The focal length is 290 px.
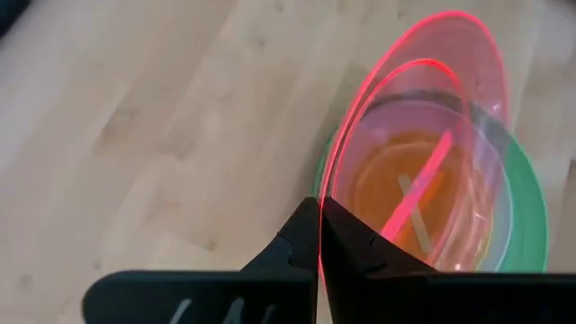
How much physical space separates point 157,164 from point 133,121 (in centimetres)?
4.6

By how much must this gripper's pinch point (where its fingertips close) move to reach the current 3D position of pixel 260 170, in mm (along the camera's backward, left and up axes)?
(-184, 40, 13)

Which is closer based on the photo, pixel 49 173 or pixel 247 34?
pixel 49 173

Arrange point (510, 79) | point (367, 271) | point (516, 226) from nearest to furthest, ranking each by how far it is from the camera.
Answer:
point (367, 271) → point (516, 226) → point (510, 79)

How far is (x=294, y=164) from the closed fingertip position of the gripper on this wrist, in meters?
0.195

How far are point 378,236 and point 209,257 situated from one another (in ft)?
0.752

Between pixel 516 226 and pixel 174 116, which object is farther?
pixel 516 226

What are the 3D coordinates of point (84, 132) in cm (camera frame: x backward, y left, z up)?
(-26.3, 18.8, 2.9)

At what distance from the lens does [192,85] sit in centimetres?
29.2

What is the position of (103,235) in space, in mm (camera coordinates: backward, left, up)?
(-254, 164, -62)

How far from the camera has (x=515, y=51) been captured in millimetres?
394

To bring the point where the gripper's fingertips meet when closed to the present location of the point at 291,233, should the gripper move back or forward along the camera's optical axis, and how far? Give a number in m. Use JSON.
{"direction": "back", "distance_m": 0.034}

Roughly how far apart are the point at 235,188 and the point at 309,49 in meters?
0.177

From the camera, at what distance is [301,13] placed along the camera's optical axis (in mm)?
334

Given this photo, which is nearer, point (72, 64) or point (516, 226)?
point (72, 64)

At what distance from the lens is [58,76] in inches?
10.45

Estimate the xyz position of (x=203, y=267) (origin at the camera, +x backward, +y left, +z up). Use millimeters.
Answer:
(-268, 80, -95)

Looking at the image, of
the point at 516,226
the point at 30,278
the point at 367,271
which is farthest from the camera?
the point at 516,226

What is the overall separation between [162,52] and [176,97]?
49 millimetres

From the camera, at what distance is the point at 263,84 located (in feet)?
1.017

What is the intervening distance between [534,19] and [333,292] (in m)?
0.526

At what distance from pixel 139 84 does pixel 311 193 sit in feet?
0.660

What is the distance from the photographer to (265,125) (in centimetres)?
30.3

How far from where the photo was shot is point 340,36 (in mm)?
341

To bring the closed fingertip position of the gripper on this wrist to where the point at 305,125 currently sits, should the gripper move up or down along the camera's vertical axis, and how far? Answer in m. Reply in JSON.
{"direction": "up", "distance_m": 0.061}

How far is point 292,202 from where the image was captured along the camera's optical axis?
29.6 cm

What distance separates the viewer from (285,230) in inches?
3.02
